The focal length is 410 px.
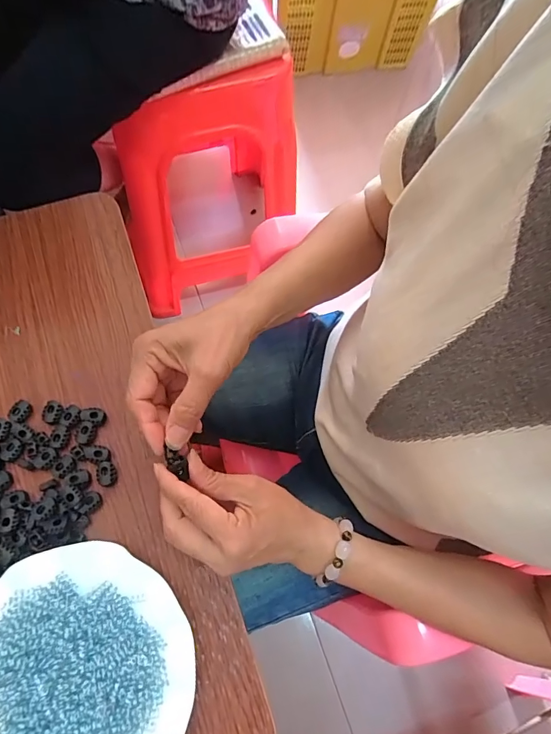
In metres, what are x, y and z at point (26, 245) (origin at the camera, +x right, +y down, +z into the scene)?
(-0.275, -0.128, 0.449)

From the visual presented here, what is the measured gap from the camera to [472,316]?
9.87 inches

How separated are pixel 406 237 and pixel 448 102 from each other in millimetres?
71

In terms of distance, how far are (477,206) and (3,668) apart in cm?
43.3

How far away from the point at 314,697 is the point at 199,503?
72.1 centimetres

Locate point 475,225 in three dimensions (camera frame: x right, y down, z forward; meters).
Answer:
(0.103, -0.071, 0.246)

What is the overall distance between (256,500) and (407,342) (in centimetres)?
15.0

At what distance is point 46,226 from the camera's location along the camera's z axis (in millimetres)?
463

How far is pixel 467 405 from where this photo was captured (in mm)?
255

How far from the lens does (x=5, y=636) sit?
10.62 inches

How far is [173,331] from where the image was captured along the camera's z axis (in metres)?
0.306

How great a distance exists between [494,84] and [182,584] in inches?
15.05

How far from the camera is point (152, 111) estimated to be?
65.1 centimetres

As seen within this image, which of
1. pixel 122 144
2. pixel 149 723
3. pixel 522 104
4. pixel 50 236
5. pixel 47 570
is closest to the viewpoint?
pixel 522 104

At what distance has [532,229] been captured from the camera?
23.0cm

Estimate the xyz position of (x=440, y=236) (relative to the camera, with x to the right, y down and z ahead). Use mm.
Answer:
(90, -69, 259)

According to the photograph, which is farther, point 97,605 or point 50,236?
point 50,236

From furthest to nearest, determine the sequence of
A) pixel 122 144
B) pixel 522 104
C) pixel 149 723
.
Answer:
1. pixel 122 144
2. pixel 149 723
3. pixel 522 104

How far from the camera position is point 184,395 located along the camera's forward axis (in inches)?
11.55

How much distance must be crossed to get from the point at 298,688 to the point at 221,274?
2.883 feet

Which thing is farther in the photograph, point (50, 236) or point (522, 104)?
point (50, 236)

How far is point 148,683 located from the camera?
271 mm

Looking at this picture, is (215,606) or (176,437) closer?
(176,437)
